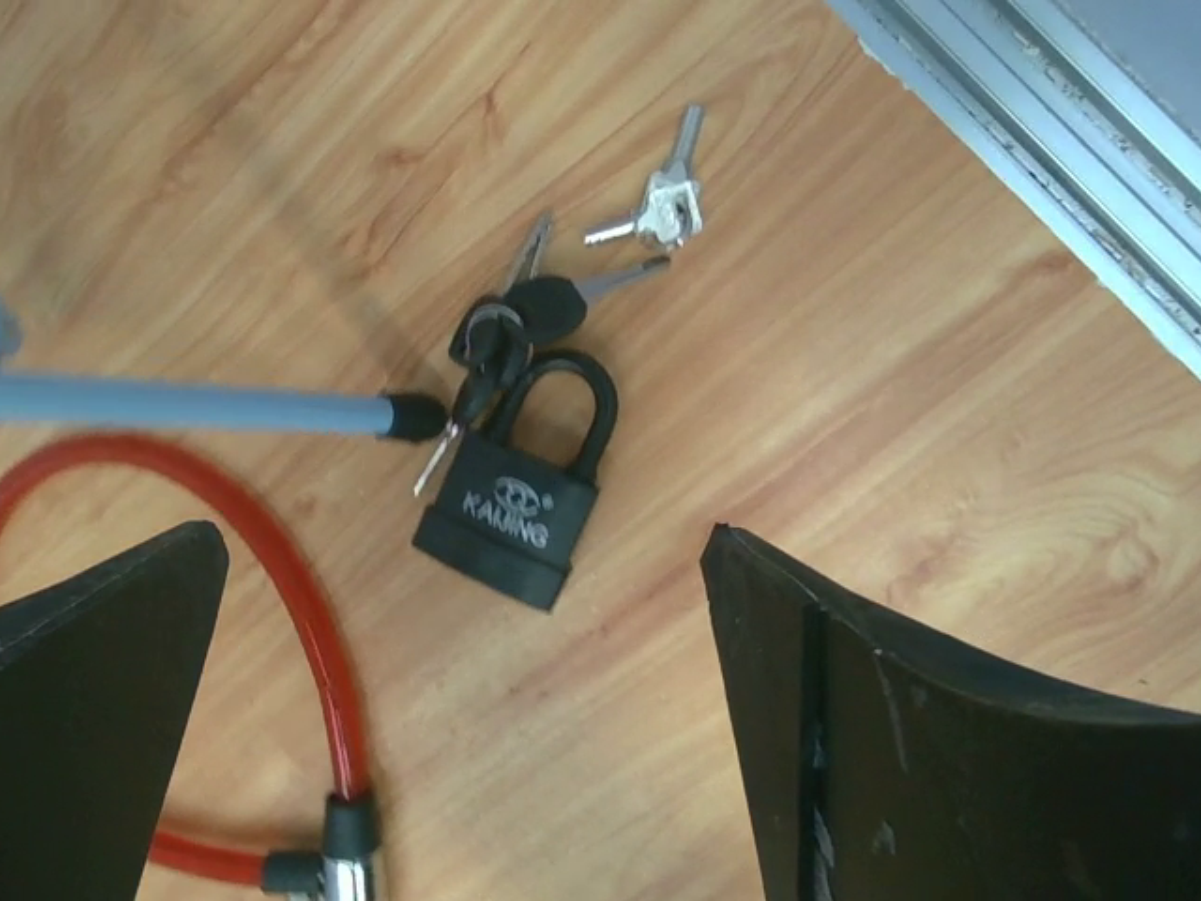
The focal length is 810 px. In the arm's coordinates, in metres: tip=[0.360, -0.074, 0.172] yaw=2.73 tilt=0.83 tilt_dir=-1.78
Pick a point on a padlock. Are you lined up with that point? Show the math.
Padlock: at (513, 505)
Going straight down, the gripper lands at: (556, 471)
Gap right in the picture ≈ -0.014 m
Gap up in the picture ≈ -0.012 m
Picture right, in the arm's axes = (cos(yaw), sin(yaw)) = (cos(2.73), sin(2.73)) = (-0.916, 0.400)
Picture up, in the arm's axes = (-sin(yaw), cos(yaw)) = (-0.400, -0.916)
Move = gap right × picture right + gap up × picture up = -0.014 × (-0.916, 0.400) + (-0.012) × (-0.400, -0.916) = (0.018, 0.005) m
Target = tip + move = (0.360, -0.074) + (0.018, 0.005) = (0.378, -0.069) m
Distance to move = √(0.018² + 0.005²) = 0.019 m
Lined up (within 0.02 m)? 0.019 < 0.02, so yes
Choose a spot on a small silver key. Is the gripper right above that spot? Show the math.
Small silver key: at (667, 220)
Going straight down, the gripper lands at: (556, 471)
Gap right in the picture ≈ 0.038 m
Gap up in the picture ≈ 0.086 m
Picture right, in the arm's axes = (cos(yaw), sin(yaw)) = (cos(2.73), sin(2.73)) = (-0.916, 0.400)
Picture up, in the arm's axes = (-sin(yaw), cos(yaw)) = (-0.400, -0.916)
Move = gap right × picture right + gap up × picture up = 0.038 × (-0.916, 0.400) + 0.086 × (-0.400, -0.916) = (-0.069, -0.064) m
Target = tip + move = (0.360, -0.074) + (-0.069, -0.064) = (0.291, -0.138) m
Distance to move = √((-0.069)² + (-0.064)²) = 0.094 m
Lined up (within 0.02 m)? 0.094 ≥ 0.02, so no
